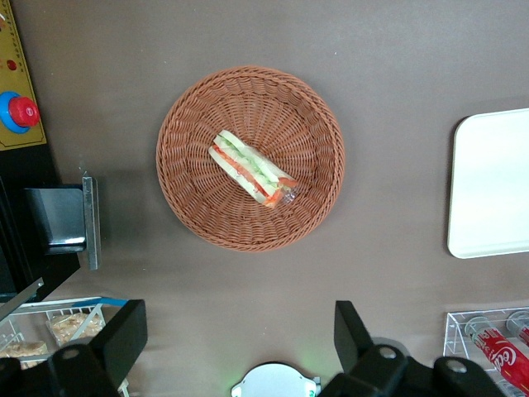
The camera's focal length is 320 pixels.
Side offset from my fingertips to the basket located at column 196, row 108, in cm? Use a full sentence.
Seen from the wrist camera, the basket located at column 196, row 108 is offset from the fingertips by 9.5 cm left.
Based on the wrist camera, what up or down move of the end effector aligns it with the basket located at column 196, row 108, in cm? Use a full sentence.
In the gripper's frame, the basket located at column 196, row 108 sits relative to its pointing line, up or down, at 14.0 cm up.
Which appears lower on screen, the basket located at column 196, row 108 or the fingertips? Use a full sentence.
In the frame, the fingertips appear lower than the basket located at column 196, row 108.
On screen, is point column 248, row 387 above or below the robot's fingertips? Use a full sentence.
In the image, point column 248, row 387 is below the robot's fingertips.
